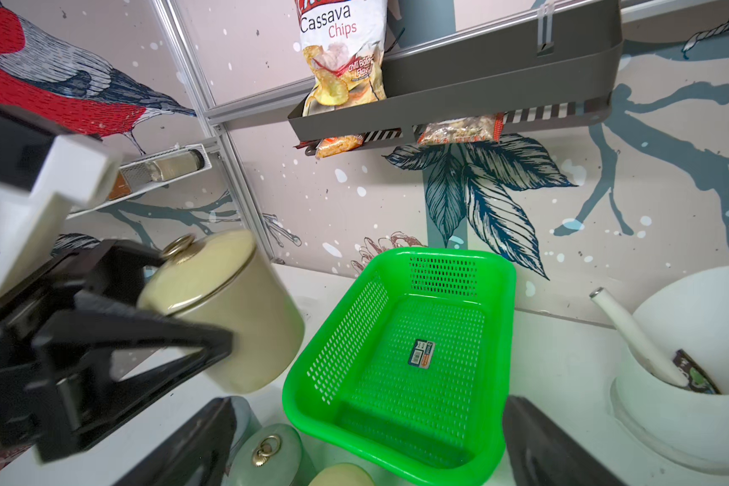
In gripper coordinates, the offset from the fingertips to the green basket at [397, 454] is 0.029 meters to the right, 0.201 meters down and 0.101 meters forward.
